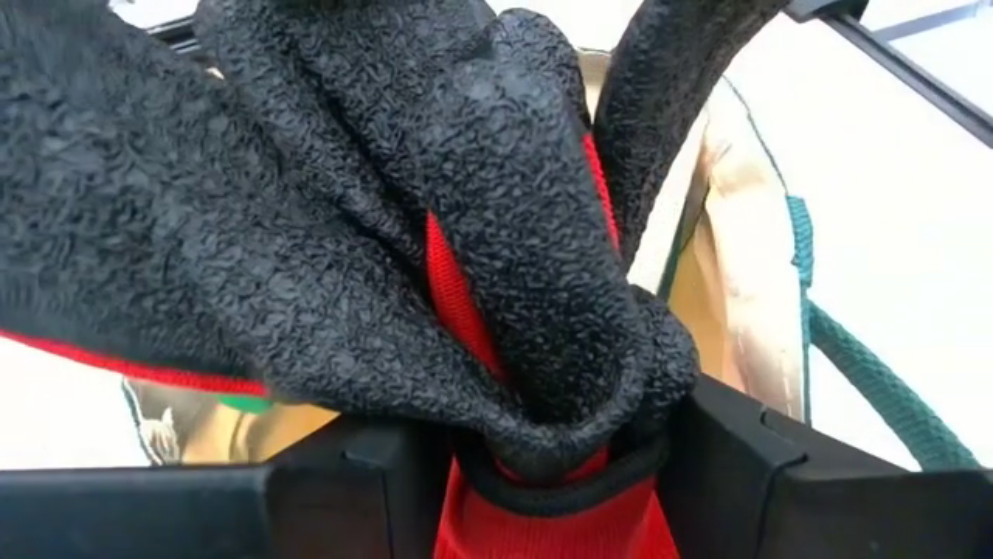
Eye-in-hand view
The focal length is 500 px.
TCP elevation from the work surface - 13.7 cm
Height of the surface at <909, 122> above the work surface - 0.0 cm
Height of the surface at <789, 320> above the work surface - 13.8 cm
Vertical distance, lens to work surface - 23.9 cm
